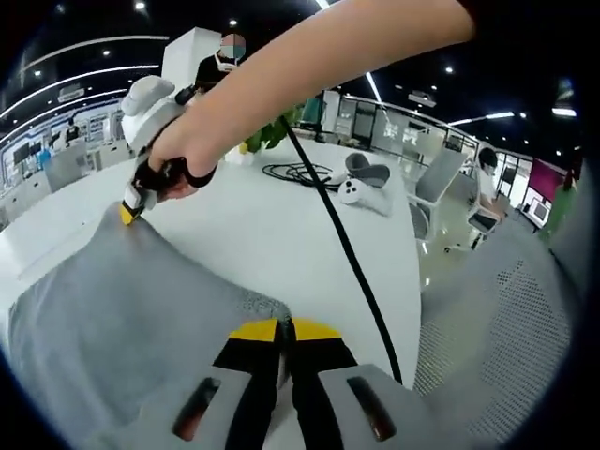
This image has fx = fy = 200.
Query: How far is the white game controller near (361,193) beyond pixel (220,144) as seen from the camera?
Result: 30.4 centimeters.
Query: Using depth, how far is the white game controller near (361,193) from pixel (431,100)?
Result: 592.5 centimeters.
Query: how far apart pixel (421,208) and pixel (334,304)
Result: 112.5 centimeters.
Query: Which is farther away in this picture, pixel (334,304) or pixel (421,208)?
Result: Pixel (421,208).
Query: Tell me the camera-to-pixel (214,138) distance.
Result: 13.0 centimeters.
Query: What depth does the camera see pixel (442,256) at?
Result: 178.1 centimeters.
